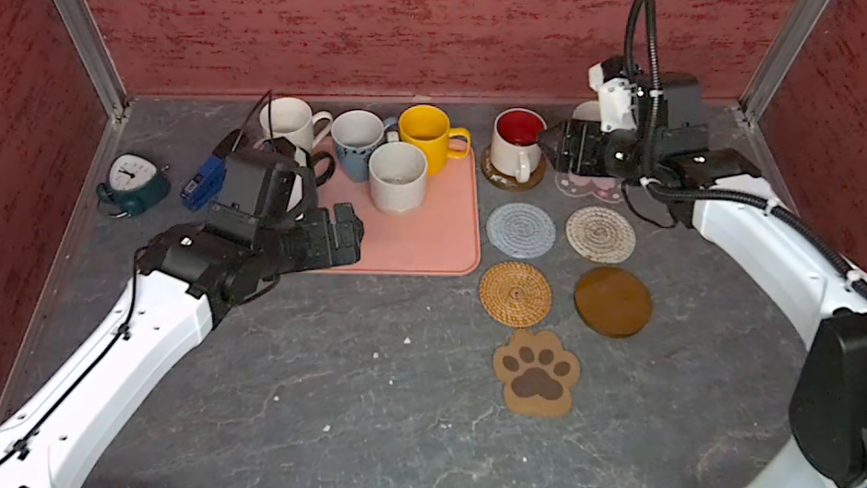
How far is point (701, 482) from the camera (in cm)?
82.7
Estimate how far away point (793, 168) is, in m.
1.159
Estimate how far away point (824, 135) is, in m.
1.075
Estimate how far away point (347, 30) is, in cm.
114.9
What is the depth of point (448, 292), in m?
0.994
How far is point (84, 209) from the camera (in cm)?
115.1
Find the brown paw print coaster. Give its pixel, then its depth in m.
(538, 375), 0.912 m
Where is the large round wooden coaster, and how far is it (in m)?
(612, 302), 0.978 m
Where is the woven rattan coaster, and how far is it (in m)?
(515, 294), 0.984 m
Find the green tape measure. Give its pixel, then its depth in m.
(135, 184), 1.063 m
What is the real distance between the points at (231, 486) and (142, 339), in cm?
42.6
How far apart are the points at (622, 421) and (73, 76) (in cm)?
102.1
